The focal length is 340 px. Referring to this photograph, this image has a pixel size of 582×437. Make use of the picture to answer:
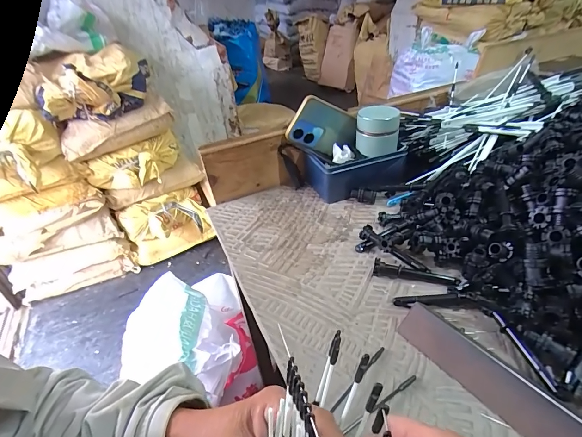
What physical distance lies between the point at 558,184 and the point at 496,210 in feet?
0.242

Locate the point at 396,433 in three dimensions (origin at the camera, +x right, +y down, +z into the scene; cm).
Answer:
(4.7, 9.5, 15.2)

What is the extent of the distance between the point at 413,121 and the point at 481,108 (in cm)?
10.2

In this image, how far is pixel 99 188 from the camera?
1.543 meters

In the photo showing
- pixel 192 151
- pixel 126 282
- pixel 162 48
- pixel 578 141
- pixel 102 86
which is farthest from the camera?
pixel 192 151

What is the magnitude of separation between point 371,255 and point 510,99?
35.3 cm

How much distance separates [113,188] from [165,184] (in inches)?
9.53

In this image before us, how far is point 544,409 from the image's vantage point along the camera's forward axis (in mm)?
254

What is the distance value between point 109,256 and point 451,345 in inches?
65.74

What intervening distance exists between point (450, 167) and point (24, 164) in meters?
1.412

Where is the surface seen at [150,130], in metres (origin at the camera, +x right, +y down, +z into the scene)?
(-0.612, -0.383, 1.481)

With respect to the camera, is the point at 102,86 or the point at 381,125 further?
the point at 102,86

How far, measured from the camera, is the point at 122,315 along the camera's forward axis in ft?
4.971

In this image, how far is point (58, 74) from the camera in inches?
50.30

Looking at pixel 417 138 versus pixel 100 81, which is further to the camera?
pixel 100 81

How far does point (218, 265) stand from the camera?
171.8 centimetres

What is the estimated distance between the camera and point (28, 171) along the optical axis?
1.254m

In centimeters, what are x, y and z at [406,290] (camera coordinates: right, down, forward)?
(13.1, 8.1, 38.6)

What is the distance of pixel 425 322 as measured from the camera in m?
0.326

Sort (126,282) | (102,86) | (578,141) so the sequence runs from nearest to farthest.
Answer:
(578,141)
(102,86)
(126,282)

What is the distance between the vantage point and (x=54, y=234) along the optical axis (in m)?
1.452

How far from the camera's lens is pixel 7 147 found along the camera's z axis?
4.050ft

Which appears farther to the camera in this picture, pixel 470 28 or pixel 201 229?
pixel 470 28
